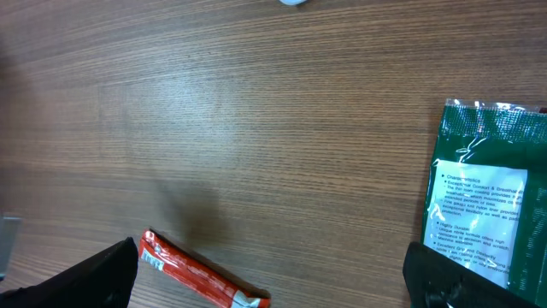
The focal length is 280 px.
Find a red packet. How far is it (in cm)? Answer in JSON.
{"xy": [164, 255], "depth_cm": 28.9}
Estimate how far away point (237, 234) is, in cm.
26.6
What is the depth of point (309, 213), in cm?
24.3
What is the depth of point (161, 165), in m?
0.292
